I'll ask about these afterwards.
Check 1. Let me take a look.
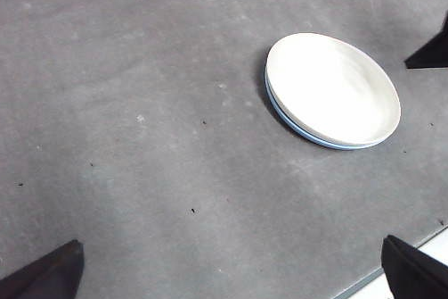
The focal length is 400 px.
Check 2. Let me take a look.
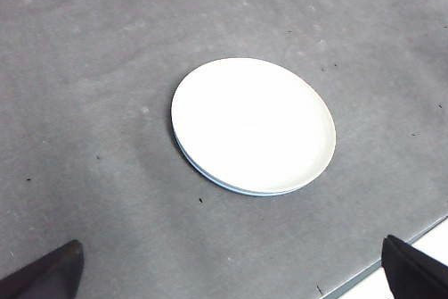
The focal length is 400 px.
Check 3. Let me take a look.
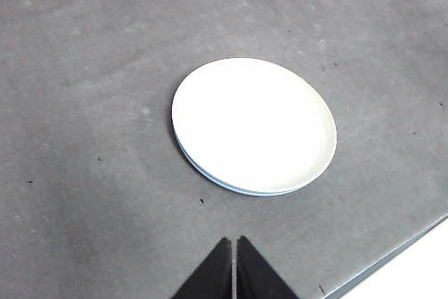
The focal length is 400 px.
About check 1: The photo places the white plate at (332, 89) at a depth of 23.2 inches.
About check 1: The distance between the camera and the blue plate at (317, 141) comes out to 20.6 inches.
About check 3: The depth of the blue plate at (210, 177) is 18.3 inches.
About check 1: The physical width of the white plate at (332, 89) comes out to 7.8 inches.
